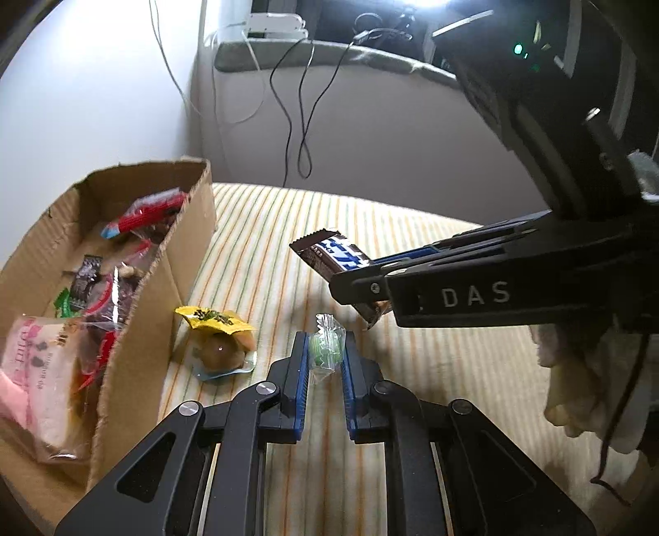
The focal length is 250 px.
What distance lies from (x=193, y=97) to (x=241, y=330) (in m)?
0.574

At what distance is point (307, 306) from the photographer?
0.174 metres

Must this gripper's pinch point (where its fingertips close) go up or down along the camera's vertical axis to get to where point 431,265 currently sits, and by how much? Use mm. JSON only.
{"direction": "up", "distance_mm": 37}

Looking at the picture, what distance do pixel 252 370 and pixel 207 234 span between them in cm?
11.6

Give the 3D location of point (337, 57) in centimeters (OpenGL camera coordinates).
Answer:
(2.8, 43.1, -37.2)

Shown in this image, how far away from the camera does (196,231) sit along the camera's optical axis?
160mm

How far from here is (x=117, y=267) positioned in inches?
4.08

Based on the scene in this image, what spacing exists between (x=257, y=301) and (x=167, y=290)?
66 mm

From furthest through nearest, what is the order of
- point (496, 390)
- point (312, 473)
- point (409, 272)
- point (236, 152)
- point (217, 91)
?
point (236, 152) > point (217, 91) > point (496, 390) > point (312, 473) > point (409, 272)

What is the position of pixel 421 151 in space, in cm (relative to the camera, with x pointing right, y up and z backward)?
(22.9, 28.1, -51.0)

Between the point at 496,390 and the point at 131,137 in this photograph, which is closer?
the point at 496,390

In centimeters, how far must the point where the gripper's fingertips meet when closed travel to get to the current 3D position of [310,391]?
3.5

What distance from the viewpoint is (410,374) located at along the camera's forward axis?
5.81 inches

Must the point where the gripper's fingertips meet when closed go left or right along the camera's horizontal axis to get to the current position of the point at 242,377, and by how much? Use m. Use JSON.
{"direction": "left", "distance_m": 0.048}

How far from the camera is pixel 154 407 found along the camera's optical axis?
9.9 cm

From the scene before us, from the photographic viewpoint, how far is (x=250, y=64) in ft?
1.258

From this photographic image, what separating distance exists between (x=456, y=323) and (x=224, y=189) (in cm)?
26.8

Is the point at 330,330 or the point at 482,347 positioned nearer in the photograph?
the point at 330,330

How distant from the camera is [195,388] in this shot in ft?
0.402

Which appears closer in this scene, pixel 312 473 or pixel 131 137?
pixel 312 473

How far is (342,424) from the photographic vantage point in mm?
122

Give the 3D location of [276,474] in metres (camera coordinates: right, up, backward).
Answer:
(-0.025, -0.104, -0.097)

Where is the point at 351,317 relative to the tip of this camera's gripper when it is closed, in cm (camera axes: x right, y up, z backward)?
(1.9, 0.3, -4.2)

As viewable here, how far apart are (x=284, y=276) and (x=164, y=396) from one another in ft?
0.398

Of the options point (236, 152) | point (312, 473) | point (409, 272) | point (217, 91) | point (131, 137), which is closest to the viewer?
point (409, 272)

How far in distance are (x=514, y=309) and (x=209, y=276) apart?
0.188 m

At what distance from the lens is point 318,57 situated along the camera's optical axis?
1.227 feet
